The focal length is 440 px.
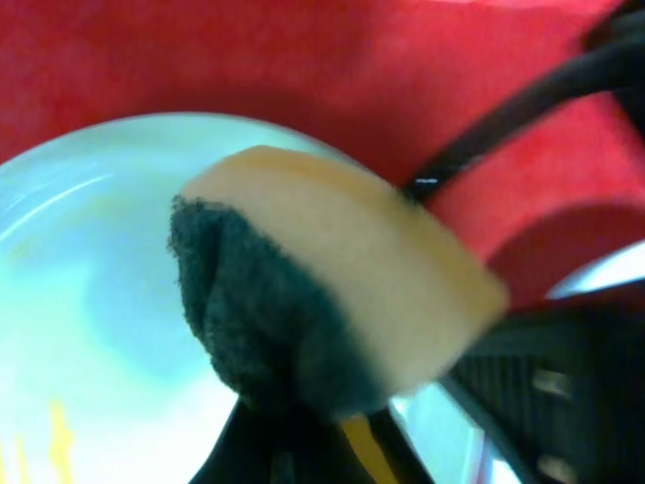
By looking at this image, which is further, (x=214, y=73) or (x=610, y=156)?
(x=610, y=156)

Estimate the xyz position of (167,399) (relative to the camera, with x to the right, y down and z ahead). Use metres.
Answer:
(-0.053, 0.053, 0.143)

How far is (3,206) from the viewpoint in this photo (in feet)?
0.420

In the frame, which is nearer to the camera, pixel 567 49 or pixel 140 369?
pixel 140 369

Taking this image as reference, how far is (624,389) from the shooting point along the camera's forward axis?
9.5 centimetres

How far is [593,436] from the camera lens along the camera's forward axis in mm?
104

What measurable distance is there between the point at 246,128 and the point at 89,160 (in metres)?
0.052

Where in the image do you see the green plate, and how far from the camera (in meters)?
(32, 335), 0.131 meters

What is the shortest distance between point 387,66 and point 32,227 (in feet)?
0.457

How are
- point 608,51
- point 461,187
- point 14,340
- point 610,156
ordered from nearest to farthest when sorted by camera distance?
point 608,51
point 14,340
point 461,187
point 610,156

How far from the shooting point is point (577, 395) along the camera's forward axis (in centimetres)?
10.5

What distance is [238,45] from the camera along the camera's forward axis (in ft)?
0.505

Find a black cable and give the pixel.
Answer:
(528, 114)

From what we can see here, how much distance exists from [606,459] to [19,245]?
6.64 inches

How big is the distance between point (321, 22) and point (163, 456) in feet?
0.543

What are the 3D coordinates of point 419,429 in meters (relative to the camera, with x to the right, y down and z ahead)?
(0.036, 0.069, 0.164)

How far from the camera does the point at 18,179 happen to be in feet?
0.423

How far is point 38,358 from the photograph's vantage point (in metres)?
0.132

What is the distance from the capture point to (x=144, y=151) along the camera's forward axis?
0.140m
